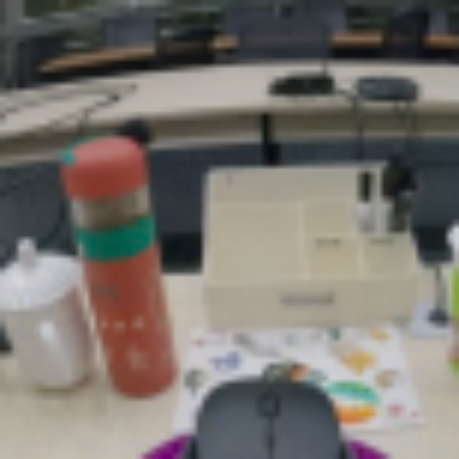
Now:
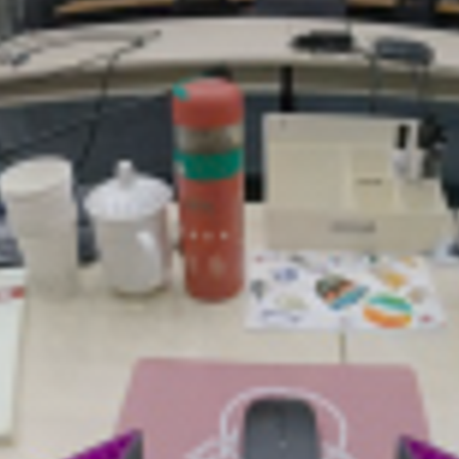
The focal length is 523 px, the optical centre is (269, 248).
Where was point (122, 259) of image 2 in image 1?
[30, 351]
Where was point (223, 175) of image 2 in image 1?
[130, 253]
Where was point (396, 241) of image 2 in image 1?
[360, 312]
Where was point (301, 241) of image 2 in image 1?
[248, 319]
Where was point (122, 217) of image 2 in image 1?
[21, 306]
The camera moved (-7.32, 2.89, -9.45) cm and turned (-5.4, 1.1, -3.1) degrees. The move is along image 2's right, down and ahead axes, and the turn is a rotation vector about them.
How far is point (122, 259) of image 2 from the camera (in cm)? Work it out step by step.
In image 1: (30, 351)
Lens distortion: too large to triangulate
Depth ≈ 52.2 cm
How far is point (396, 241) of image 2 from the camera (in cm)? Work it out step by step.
In image 1: (360, 312)
Lens distortion: small
Without the rotation = (360, 312) rotated by (5.4, -1.1, 3.1) degrees = (347, 267)
Parallax in x = 347 - 396 = -49 px
Pixels from centre = 347 - 269 = 78 px
Depth = (focal length × move right - pixels from centre × move ahead) / parallax = (523 × (-7.32) - 78 × (-9.45)) / (-49) = (-3828.36 - (-737.1)) / (-49) = -3091.26 / (-49) = 63.1 cm
